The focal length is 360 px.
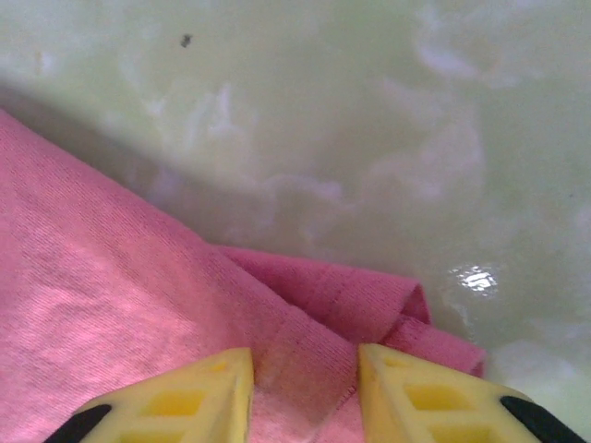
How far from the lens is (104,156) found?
0.360 feet

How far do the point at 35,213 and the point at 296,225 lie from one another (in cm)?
7.8

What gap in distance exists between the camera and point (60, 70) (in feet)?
0.35

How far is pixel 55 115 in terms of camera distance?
11.0 centimetres

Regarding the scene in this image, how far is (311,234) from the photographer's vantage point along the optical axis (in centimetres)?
10.4

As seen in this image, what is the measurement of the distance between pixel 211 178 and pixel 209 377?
5.6 cm

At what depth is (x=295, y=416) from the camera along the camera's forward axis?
0.316 ft

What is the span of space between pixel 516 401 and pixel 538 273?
4.7 cm

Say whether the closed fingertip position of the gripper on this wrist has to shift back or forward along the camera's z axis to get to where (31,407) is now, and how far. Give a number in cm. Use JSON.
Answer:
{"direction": "forward", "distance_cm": 2.6}

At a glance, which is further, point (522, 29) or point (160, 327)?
point (160, 327)

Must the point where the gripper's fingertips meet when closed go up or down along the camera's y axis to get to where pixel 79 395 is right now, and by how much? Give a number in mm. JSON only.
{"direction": "down", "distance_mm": 20}

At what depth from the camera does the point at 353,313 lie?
0.10 m

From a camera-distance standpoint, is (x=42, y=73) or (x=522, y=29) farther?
(x=42, y=73)

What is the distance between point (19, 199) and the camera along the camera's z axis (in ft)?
0.35

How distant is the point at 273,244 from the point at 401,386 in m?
0.05

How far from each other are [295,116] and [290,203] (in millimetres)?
24

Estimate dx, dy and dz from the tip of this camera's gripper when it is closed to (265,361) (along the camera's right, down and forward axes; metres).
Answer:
(-0.010, 0.001, 0.003)

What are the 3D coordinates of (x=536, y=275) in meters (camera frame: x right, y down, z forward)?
(0.065, 0.015, 0.097)

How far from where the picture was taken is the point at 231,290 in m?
0.10

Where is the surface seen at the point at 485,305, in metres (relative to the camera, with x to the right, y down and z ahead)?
(0.053, 0.023, 0.100)

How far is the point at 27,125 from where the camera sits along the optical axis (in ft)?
0.37

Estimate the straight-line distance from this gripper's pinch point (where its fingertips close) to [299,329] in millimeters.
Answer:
9

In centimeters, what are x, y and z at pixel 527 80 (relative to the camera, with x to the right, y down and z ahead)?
(5.7, -3.5, 8.9)

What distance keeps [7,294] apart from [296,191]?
96mm
